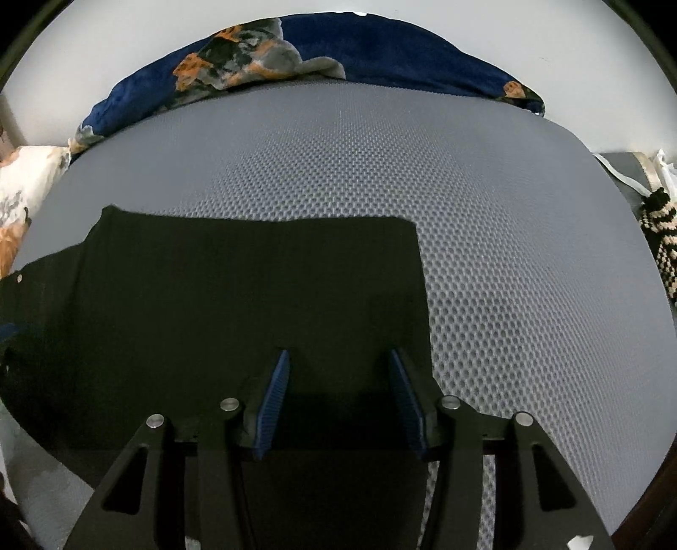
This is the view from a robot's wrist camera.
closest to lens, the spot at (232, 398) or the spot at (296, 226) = The spot at (232, 398).
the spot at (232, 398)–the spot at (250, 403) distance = 0.7 cm.
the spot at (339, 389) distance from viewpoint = 12.0 cm.
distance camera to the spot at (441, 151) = 21.3 cm.
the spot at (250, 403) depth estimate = 7.8 cm.
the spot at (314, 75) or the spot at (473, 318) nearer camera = The spot at (473, 318).
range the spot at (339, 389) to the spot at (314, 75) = 42.2 cm.
